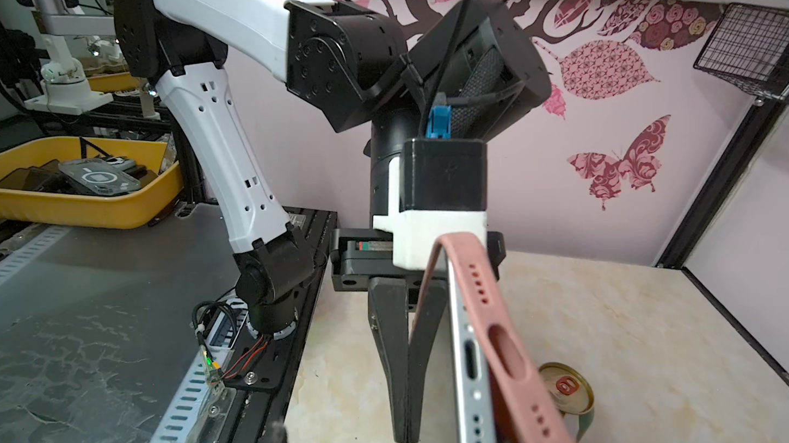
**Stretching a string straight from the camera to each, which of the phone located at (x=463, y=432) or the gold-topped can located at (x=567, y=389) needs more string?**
The gold-topped can

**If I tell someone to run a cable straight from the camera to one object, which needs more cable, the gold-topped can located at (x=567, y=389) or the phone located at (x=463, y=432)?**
The gold-topped can

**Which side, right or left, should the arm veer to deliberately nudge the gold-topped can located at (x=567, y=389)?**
Right

